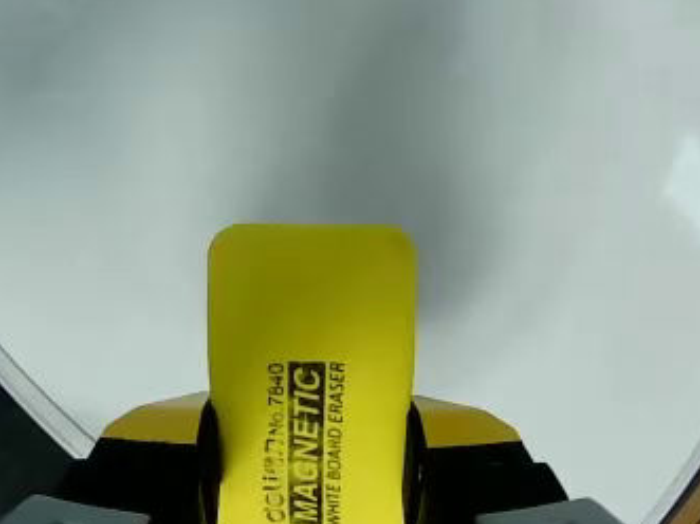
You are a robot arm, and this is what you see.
> Between the whiteboard @ (256,51) and the yellow eraser @ (314,328), which is at greater depth?
whiteboard
> What is the depth value of the point at (536,279)? Use mm.
175
> the point at (553,22) further than 80 millimetres from cam
Return a boolean.
true
